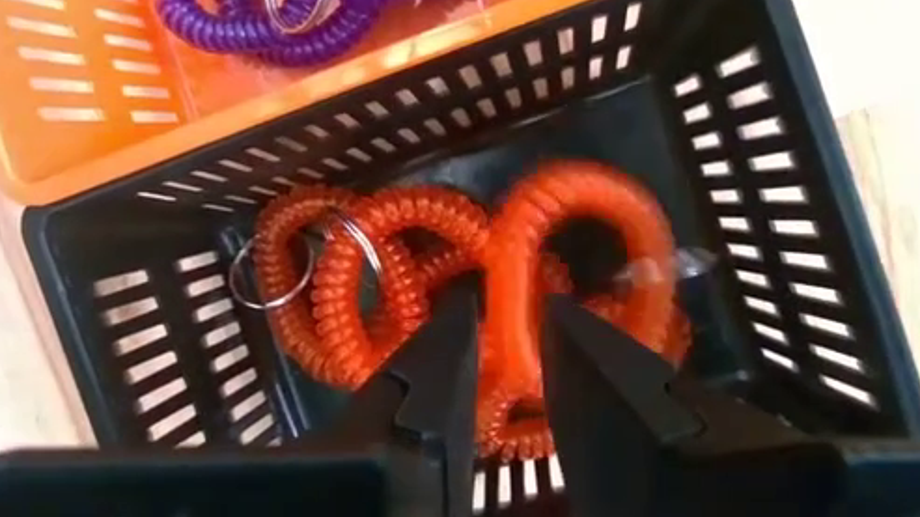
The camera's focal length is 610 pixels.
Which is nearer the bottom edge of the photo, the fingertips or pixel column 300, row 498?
Pixel column 300, row 498

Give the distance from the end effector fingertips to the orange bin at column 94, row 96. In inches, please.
4.5

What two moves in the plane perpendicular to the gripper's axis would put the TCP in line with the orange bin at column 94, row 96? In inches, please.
left: 3.8 / up: 1.2

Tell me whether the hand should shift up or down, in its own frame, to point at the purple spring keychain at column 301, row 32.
up

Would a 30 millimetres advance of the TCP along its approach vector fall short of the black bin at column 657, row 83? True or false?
True

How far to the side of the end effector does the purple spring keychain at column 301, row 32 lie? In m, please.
left: 0.048

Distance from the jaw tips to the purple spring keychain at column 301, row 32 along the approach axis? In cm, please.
5.8

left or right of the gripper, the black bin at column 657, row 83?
right

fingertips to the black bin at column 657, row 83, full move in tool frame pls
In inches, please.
right: 1.6 / up: 1.3 / forward: 2.3

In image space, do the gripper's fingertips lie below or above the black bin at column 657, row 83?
Below

